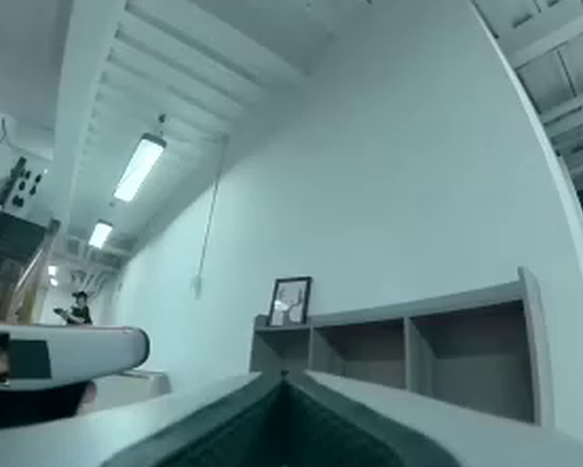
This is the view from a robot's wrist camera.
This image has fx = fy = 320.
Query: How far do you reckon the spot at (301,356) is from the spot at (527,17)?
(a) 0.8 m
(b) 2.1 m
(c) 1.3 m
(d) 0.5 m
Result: b
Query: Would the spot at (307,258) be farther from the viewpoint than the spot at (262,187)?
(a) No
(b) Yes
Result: a
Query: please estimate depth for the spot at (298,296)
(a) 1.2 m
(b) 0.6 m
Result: a
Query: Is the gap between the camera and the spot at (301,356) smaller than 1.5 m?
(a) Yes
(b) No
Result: a
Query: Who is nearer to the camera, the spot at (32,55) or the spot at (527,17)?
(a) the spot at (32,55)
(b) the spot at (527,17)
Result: b
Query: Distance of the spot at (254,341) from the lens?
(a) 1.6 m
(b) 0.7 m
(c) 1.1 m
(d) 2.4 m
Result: c
